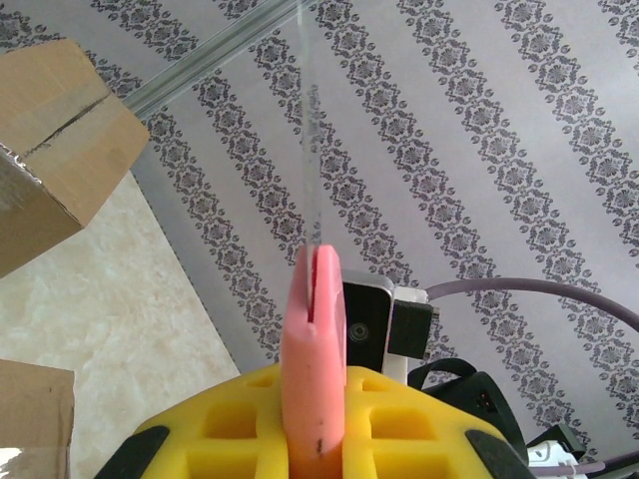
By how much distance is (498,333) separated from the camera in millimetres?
712

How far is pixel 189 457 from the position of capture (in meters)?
0.06

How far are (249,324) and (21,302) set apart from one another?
43.2cm

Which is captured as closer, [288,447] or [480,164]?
[288,447]

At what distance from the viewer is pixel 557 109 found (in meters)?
0.66

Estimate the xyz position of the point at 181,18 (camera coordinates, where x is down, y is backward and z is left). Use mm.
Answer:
(-369, -640, 217)

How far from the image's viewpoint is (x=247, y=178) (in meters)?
0.77

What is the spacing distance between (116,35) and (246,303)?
0.51 metres

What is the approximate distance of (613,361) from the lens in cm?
68.3

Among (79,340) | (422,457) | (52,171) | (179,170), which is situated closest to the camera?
(422,457)

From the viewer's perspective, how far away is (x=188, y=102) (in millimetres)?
776

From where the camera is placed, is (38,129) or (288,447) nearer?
(288,447)

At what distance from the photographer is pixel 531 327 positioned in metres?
0.70

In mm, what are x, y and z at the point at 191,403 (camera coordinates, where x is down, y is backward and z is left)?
(30, -72, 22)

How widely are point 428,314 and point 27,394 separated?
0.714 feet

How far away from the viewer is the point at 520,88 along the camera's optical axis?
0.67m

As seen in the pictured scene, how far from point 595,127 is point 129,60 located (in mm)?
800
